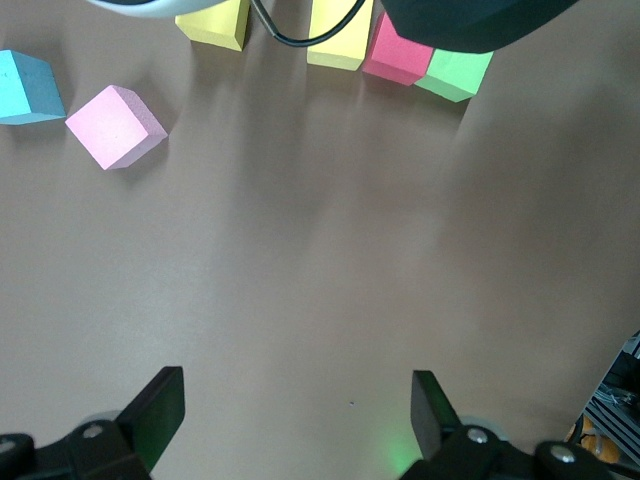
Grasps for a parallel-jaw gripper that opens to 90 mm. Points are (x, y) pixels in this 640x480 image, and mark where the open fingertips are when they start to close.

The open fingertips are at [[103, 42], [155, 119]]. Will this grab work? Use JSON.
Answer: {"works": false, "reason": "finger_hits_object"}

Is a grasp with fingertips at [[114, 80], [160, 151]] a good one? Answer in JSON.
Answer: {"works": true}

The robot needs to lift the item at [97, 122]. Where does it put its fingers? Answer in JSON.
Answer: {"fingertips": [[99, 90], [142, 166]]}

